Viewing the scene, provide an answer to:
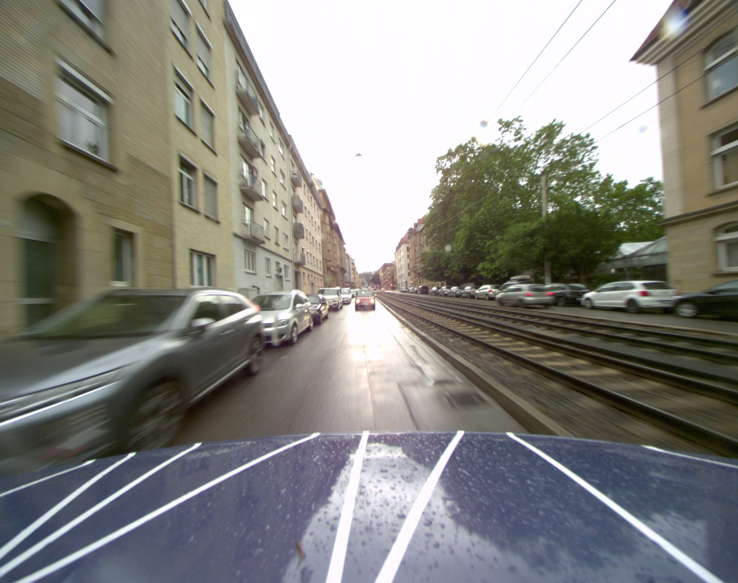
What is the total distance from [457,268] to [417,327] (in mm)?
32785

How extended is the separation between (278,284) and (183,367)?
20.2 metres

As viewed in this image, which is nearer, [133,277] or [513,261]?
[133,277]

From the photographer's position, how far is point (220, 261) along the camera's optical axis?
12.9 metres

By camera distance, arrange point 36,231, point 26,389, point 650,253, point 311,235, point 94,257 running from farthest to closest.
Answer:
point 311,235 → point 650,253 → point 94,257 → point 36,231 → point 26,389

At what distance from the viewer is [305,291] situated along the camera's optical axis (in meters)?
30.7

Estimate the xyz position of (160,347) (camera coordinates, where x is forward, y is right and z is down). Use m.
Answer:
(2.98, -2.24, 0.61)

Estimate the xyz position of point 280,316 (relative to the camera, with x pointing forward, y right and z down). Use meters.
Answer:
(8.04, -2.58, 0.73)

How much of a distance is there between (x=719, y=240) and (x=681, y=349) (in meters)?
11.5

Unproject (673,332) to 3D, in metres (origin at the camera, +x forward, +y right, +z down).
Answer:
(8.92, 9.56, 1.30)

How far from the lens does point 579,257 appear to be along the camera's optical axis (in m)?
20.4

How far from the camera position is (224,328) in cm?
421

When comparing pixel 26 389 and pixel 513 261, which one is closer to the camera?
pixel 26 389

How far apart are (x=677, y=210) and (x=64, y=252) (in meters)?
24.7

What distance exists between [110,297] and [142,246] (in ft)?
6.14

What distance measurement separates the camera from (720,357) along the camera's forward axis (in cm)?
605

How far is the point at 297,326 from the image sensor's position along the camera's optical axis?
28.4ft

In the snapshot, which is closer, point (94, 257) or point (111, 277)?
point (94, 257)

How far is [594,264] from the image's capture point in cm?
2129

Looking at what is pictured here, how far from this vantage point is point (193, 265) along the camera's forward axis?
11.2 m

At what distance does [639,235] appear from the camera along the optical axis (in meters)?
43.6

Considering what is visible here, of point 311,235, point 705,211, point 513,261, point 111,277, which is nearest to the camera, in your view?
point 111,277

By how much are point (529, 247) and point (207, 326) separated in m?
26.8
